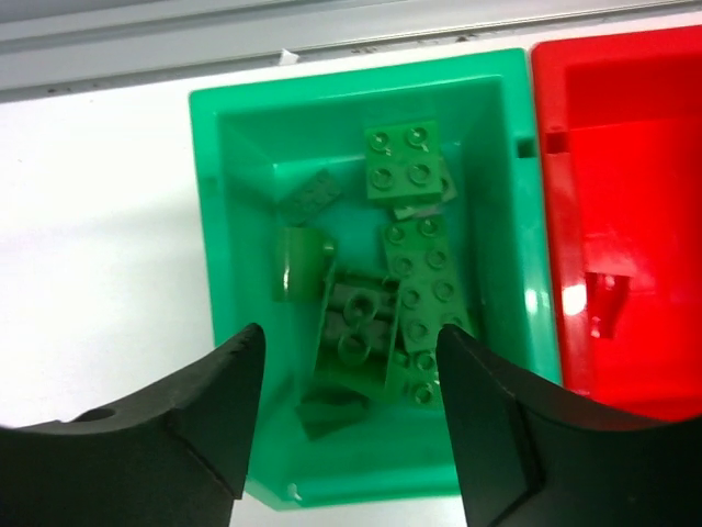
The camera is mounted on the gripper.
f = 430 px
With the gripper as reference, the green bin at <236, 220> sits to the left.
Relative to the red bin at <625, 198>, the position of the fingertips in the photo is lower.
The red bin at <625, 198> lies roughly 16.4 cm from the fingertips.
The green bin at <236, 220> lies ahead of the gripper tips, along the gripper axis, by 4.0 cm.
